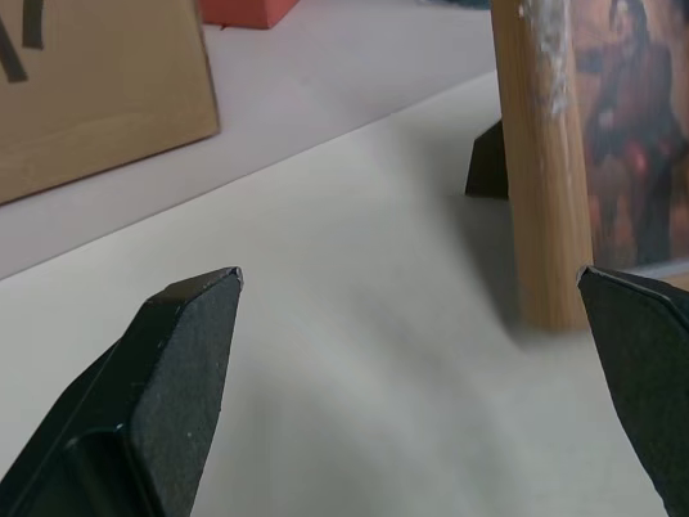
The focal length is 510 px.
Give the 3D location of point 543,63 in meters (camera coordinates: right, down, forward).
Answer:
(0.066, -0.065, 0.164)

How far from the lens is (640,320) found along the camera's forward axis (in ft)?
0.262

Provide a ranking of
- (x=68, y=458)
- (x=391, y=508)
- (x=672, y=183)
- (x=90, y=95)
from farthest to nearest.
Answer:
(x=90, y=95), (x=672, y=183), (x=391, y=508), (x=68, y=458)

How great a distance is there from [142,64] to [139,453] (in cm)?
23.9

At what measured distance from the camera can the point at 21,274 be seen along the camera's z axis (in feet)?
0.794

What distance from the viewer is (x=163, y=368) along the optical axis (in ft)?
0.226

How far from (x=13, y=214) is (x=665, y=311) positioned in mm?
295

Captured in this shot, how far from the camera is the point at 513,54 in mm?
168

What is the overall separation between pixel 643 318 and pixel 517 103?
11.2 cm

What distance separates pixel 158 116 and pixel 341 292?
14.2 cm

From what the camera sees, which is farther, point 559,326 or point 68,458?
point 559,326

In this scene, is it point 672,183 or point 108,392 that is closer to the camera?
point 108,392

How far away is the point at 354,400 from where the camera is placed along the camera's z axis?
0.179 metres

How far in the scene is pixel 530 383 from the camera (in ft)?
0.598

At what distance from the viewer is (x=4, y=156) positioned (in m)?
0.243

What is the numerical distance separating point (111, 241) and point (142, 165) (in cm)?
6.2

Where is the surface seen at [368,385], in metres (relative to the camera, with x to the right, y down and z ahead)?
(0.009, 0.046, 0.184)

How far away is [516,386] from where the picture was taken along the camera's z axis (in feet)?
0.597

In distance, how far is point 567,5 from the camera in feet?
0.545

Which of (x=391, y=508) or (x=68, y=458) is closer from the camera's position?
(x=68, y=458)

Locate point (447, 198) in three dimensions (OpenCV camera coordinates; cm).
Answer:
(5.3, -3.1, 26.0)

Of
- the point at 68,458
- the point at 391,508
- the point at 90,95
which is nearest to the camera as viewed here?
the point at 68,458
